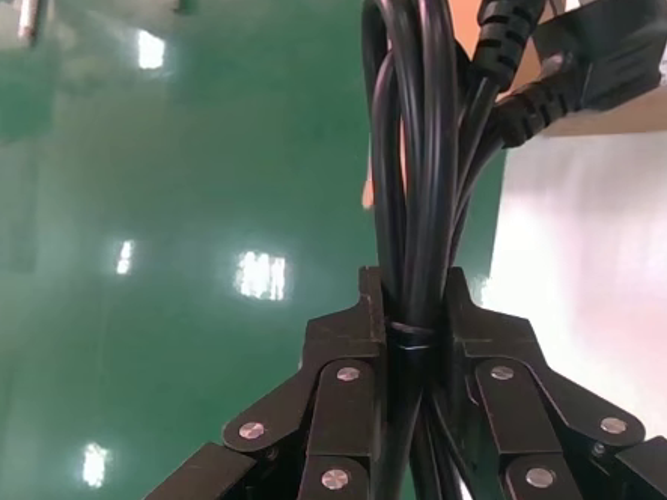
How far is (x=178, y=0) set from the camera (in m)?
1.82

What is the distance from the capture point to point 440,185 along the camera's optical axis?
0.14 metres

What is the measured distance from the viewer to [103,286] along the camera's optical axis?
1.92 metres

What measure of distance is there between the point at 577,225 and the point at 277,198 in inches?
48.62

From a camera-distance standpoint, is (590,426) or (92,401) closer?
(590,426)

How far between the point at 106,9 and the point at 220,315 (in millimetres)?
1058

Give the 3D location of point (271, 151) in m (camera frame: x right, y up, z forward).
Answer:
(-0.142, 0.229, 1.562)

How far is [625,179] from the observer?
32.3 cm

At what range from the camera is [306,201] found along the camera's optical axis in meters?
1.48

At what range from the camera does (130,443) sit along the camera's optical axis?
1.78 m

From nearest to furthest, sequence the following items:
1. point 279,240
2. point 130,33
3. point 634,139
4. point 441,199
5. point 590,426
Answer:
point 590,426, point 441,199, point 634,139, point 279,240, point 130,33

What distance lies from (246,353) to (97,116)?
3.090 feet

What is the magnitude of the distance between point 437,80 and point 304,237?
133.7 centimetres

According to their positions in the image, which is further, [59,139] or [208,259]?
[59,139]

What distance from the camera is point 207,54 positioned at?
1737 mm

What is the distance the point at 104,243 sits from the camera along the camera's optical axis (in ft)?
6.35

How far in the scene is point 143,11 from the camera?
1.92 meters

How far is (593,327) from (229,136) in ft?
4.67

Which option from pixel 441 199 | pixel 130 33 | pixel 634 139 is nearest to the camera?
pixel 441 199

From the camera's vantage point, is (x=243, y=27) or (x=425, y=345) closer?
(x=425, y=345)

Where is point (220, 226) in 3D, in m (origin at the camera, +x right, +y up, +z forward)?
(-0.276, 0.056, 1.646)

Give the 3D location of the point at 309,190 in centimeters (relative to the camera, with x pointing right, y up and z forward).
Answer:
(-5.1, 13.1, 148.3)

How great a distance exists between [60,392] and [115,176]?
67.4 cm
